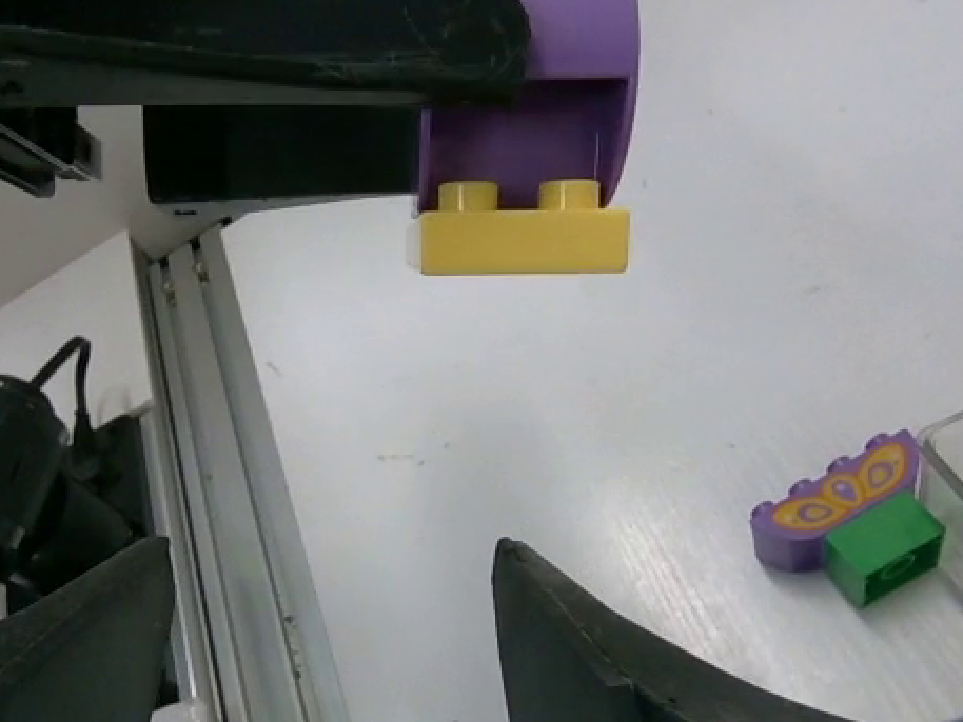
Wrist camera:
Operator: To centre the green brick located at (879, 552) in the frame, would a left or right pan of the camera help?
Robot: Right
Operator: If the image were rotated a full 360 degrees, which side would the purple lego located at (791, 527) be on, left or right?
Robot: Right
